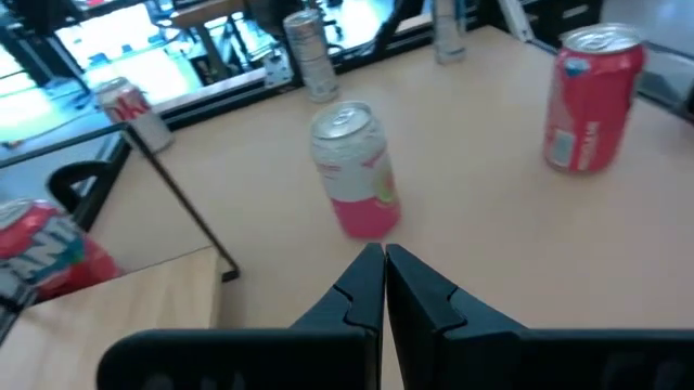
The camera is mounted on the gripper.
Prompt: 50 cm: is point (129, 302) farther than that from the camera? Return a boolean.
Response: False

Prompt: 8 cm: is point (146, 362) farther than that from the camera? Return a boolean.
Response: False

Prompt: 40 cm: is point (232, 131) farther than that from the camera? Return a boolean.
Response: True

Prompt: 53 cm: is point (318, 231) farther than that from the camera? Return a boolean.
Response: False

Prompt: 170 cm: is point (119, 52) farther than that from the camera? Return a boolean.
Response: True

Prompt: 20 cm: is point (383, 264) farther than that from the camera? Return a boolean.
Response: False

